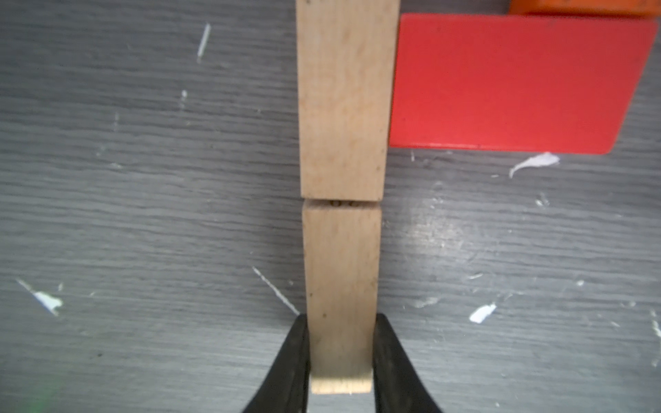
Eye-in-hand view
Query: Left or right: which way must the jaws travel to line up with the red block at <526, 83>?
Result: right
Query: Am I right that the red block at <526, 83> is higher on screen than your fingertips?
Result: yes
